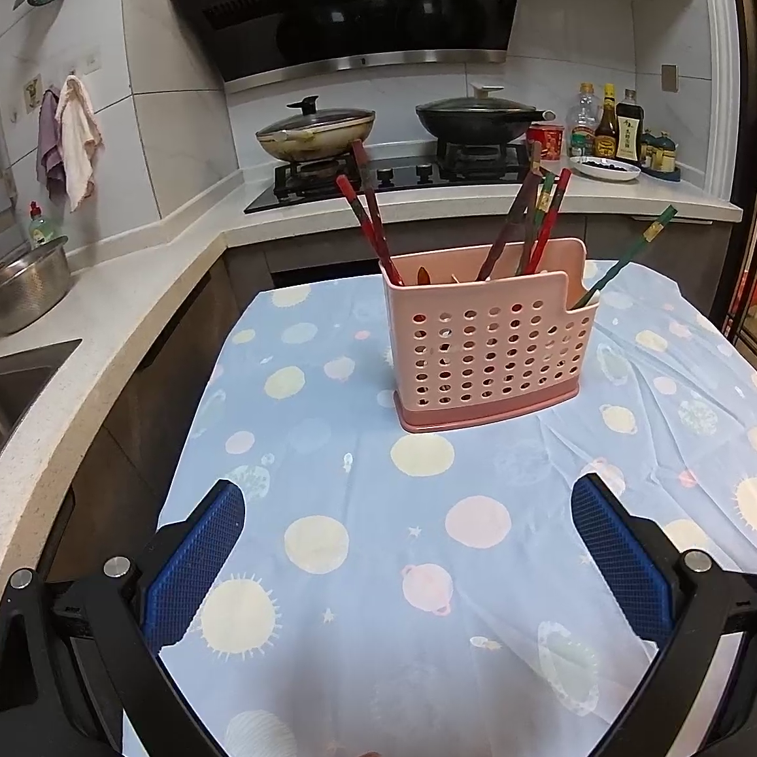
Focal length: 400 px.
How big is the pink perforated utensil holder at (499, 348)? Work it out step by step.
Actual size ≈ 16.1 cm
Edge pixels: (485, 245), (503, 419)
Apparent size = sqrt((503 - 485)^2 + (419 - 245)^2) = 175 px
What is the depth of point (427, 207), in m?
0.771
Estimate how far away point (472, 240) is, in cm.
82.8
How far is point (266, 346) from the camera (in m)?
0.493
